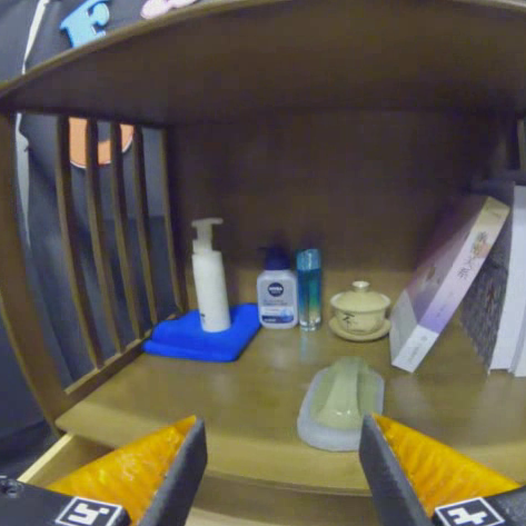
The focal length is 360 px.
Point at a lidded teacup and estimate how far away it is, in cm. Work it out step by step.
Pixel: (360, 311)
Edge pixels: (330, 311), (387, 311)
Size in pixels = 387 − 330 = 57 px
Physical size ≈ 7.6 cm
Distance = focal length × physical size ÷ size in pixels = 360 × 7.6 ÷ 57 = 48.0 cm
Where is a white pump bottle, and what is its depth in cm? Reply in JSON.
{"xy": [209, 277], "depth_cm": 50.0}
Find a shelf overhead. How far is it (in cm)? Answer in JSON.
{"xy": [331, 42], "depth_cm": 21.3}
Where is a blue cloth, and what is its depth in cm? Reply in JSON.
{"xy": [202, 336], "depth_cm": 48.2}
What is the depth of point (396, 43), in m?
0.21
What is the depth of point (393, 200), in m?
0.48
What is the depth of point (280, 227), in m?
0.54
